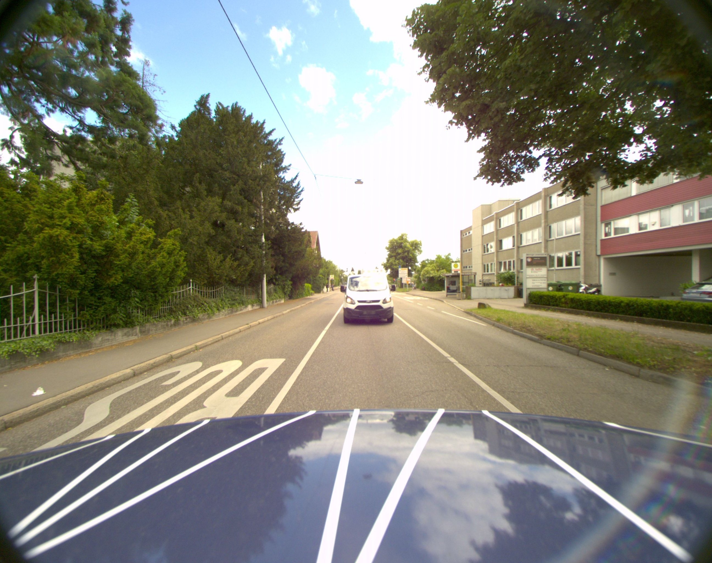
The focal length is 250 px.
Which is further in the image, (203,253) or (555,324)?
(203,253)

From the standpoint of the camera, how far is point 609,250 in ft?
71.5

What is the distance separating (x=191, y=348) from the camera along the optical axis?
656 centimetres

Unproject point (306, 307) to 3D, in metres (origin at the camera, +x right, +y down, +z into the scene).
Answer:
(-3.89, 1.75, 18.96)

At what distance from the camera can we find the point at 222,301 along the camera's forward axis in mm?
11442

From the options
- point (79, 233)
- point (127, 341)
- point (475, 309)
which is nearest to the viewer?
point (79, 233)

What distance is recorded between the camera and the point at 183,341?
7309mm

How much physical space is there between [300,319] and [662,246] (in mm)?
25768

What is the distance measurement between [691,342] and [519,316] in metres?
5.24

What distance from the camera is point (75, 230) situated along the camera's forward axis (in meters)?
5.17

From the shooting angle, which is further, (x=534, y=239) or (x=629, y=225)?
(x=534, y=239)

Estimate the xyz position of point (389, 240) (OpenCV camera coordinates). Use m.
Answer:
(8.68, -11.85, 68.32)

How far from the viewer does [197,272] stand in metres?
9.71

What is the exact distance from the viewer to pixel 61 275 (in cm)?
493

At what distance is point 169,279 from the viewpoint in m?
7.85

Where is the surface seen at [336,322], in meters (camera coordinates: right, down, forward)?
(-0.92, 1.68, 10.96)

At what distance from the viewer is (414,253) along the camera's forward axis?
6308cm

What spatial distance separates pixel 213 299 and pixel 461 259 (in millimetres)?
48277

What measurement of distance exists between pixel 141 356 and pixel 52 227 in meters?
3.09

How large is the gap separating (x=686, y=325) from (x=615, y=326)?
1617 millimetres

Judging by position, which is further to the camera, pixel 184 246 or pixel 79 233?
pixel 184 246

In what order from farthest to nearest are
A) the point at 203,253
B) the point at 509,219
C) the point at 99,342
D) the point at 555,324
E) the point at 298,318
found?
the point at 509,219, the point at 298,318, the point at 203,253, the point at 555,324, the point at 99,342

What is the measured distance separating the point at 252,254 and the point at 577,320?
15.6 m
